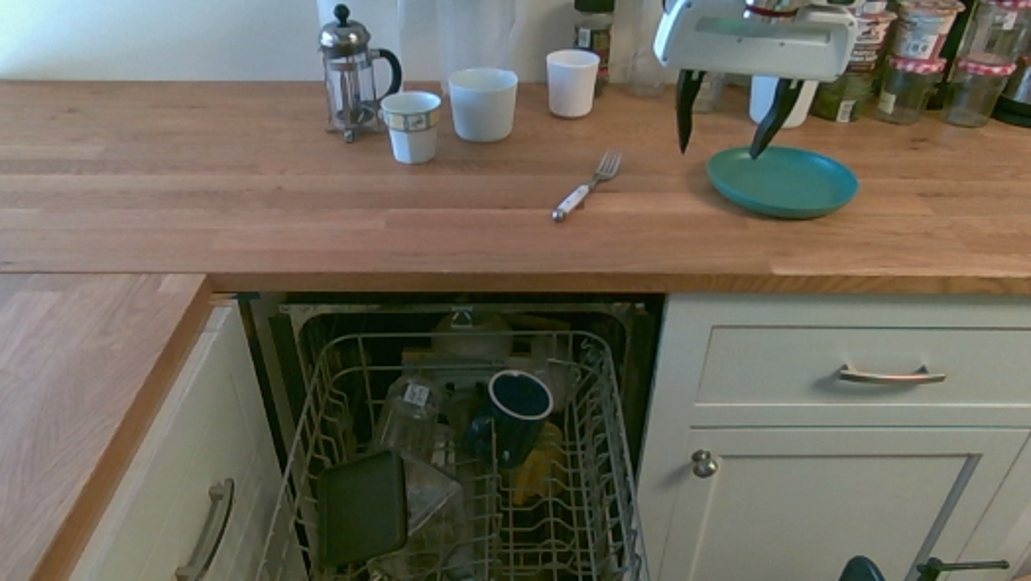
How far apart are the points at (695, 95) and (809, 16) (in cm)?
12.8
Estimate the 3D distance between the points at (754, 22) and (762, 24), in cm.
0.9
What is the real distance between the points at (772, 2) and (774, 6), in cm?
1.6
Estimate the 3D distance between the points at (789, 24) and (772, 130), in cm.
11.7
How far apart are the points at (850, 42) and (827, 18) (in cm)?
4.0
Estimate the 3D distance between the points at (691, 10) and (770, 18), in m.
0.076
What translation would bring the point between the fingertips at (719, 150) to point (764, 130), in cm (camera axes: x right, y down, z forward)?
4.3, -1.6, -2.3
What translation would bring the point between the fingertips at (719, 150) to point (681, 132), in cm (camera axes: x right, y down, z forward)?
-4.8, -1.4, -2.2
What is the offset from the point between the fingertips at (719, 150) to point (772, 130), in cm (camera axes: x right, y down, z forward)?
5.1, -1.5, -2.7
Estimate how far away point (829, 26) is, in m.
0.783
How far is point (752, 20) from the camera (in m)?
0.777
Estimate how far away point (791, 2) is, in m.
0.739
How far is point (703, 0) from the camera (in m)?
0.760
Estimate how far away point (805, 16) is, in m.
0.768
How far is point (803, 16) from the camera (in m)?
0.769
